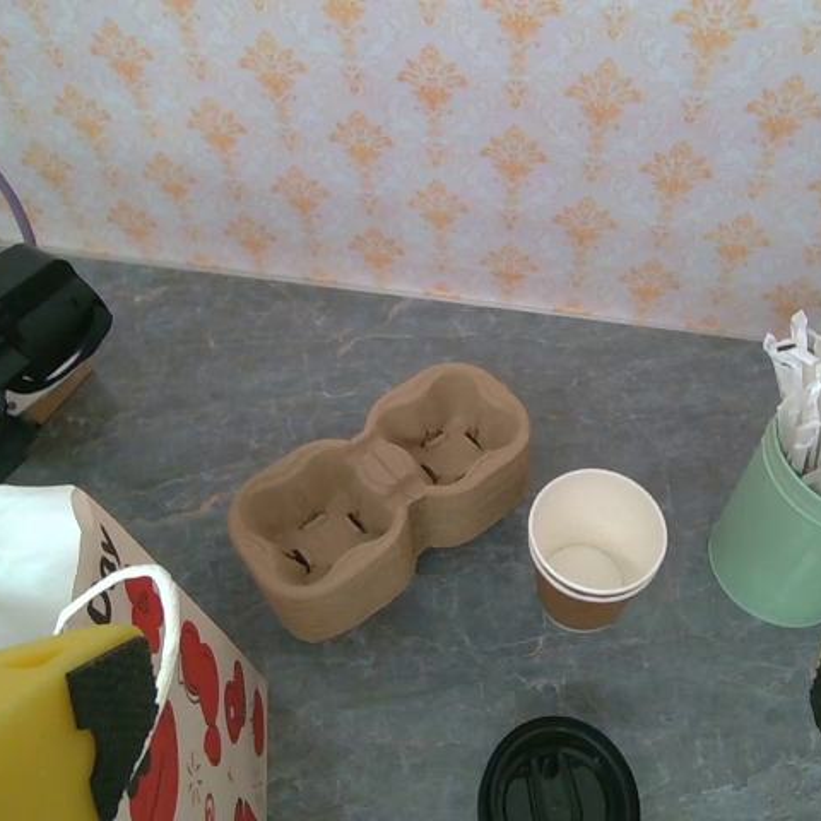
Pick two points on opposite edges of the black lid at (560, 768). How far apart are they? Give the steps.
Real size ~ 8.4 cm
Edge pixels: (484, 768), (630, 768)
Size in the image = 630 - 484 = 146 px
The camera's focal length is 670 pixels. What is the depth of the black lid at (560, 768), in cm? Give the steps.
Distance from the camera = focal length * real size / size in the image = 670 * 8.4 / 146 = 38.5 cm
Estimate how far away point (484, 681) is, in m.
0.469
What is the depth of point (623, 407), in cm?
62.1
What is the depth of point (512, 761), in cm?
39.0
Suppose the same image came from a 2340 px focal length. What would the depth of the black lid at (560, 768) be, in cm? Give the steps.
Distance from the camera = focal length * real size / size in the image = 2340 * 8.4 / 146 = 134.6 cm
